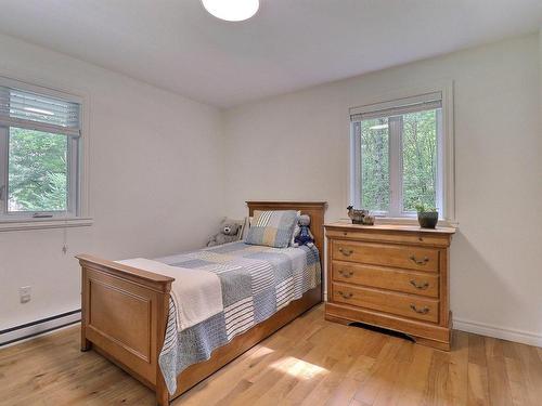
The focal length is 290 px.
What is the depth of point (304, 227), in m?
3.160
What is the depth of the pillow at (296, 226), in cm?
313.0
